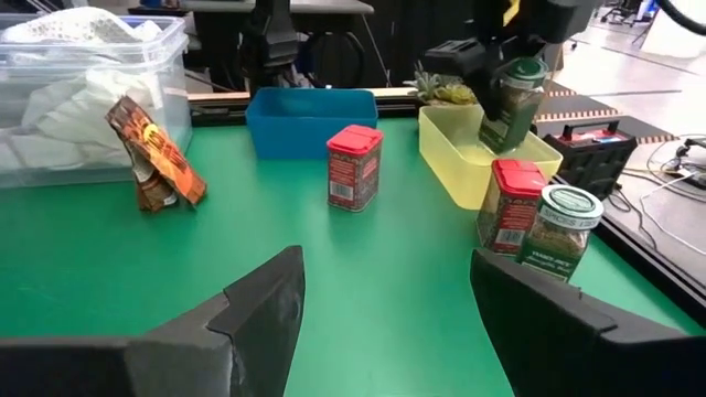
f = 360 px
Which sideways direction, as seen in the image, moves the gripper away from the brown sachet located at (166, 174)?
1: left
2: right
2
Which way should the gripper move sideways to get away from the spice bottle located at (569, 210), left or right?
1: left
2: right
1
